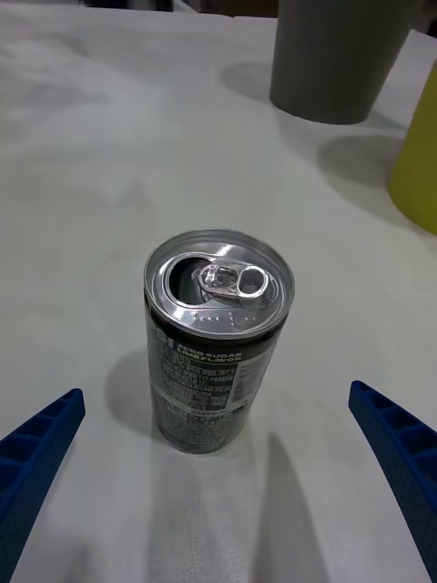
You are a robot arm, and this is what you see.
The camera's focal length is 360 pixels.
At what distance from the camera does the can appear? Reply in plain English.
Close to 113 millimeters.

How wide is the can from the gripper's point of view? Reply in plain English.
48 millimeters, roughly.

